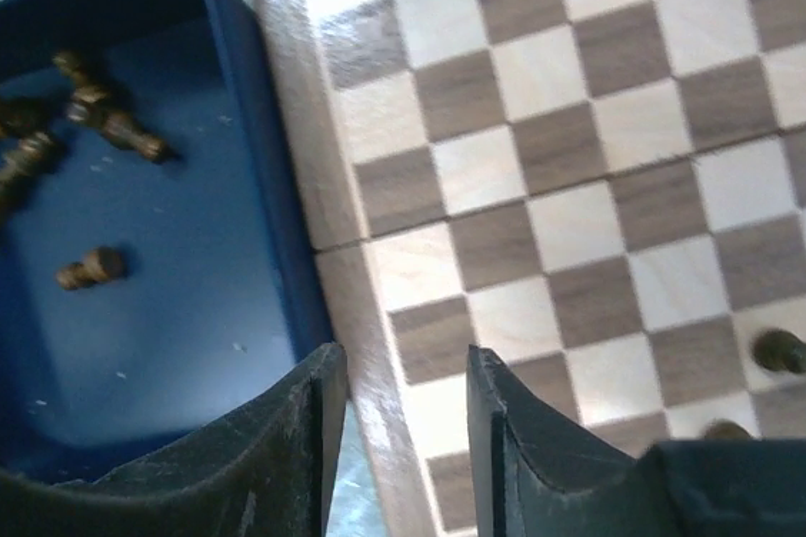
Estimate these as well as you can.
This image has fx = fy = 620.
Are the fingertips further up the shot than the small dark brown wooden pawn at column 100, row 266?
no
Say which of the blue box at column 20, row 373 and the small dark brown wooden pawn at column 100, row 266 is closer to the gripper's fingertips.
the small dark brown wooden pawn
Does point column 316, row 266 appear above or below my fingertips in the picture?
above
